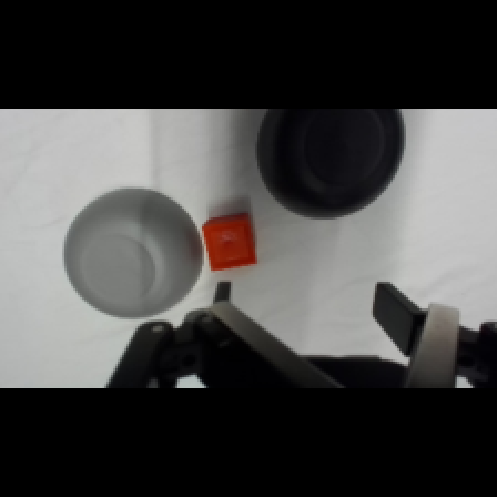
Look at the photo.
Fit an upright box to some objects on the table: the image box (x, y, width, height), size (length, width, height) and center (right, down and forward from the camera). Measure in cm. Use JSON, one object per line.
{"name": "gray bowl", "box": [64, 189, 140, 131], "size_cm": [14.6, 14.1, 6.6], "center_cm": [-13.2, 0.7, 32.6]}

